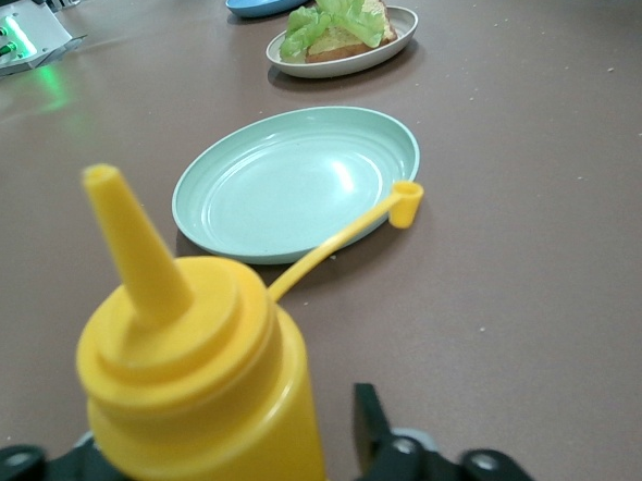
Report the distance the mint-green plate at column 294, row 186 lies ahead of the fingertips along the gripper's heading. A rough figure will do. Spell it out.
twenty centimetres
What lateral and vertical jog brings the TCP onto the line toward the yellow squeeze bottle? A rough figure will do. Spell it out.
one centimetre left, five centimetres up
in gripper frame, up/down to the mint-green plate? A rough figure will do. Spell it out.
nine centimetres up
is the gripper right of the mint-green plate
no
